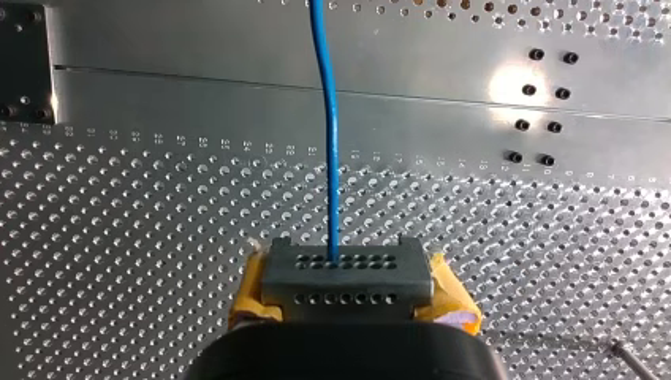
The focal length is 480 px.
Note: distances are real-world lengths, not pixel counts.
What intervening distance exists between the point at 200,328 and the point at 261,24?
305mm

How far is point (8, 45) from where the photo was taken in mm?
406

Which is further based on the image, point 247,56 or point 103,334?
point 103,334

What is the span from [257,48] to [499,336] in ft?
1.224

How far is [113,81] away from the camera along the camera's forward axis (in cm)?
41.9

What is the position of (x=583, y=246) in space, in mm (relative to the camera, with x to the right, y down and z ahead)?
(241, 42, 470)

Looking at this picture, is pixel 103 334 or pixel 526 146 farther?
pixel 103 334

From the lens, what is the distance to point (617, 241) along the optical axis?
468 mm

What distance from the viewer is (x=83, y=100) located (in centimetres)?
42.3

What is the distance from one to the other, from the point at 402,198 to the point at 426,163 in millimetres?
40

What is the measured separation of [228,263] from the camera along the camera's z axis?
0.473 metres

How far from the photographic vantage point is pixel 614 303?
19.24 inches

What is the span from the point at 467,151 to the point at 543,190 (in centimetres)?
8.4

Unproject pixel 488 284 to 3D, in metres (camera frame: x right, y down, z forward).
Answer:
(0.152, 0.081, 0.482)

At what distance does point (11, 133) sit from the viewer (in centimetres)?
43.2

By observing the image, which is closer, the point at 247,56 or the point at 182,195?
the point at 247,56

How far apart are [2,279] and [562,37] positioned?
0.573m

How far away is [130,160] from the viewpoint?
17.33 inches

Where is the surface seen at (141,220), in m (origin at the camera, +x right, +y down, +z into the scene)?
(-0.188, 0.017, 0.458)

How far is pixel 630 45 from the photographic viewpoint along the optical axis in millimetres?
412

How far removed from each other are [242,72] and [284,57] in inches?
1.50
